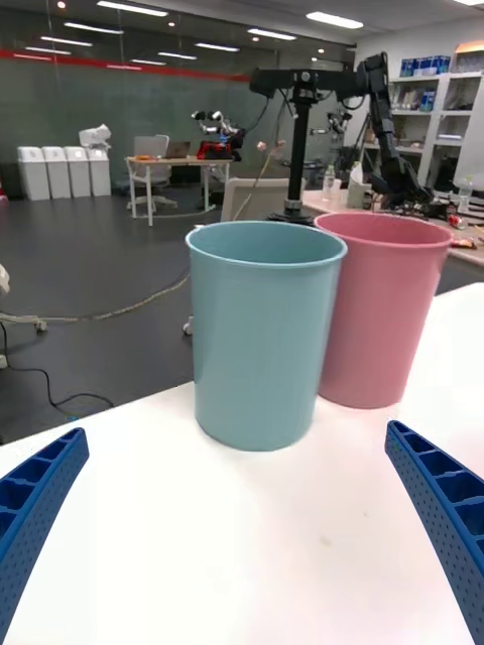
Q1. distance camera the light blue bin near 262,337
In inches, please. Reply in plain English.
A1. Somewhere near 14.7 inches.

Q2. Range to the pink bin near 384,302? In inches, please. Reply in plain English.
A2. The pink bin near 384,302 sits about 17.5 inches away.

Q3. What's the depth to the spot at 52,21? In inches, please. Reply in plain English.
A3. I'd estimate 215.6 inches.

